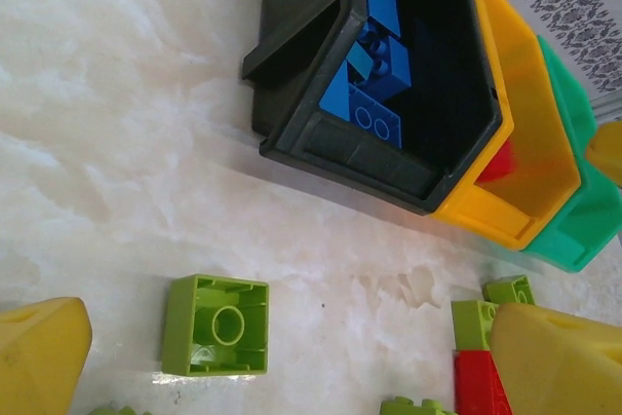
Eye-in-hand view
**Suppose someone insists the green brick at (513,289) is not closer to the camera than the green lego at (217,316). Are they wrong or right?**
right

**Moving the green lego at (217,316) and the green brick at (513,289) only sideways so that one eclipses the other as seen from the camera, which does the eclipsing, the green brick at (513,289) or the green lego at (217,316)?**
the green lego

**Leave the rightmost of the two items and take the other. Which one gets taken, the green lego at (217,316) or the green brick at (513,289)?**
the green lego

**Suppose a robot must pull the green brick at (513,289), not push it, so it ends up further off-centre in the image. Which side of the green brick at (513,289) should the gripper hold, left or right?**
right

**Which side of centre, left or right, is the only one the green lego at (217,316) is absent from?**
right

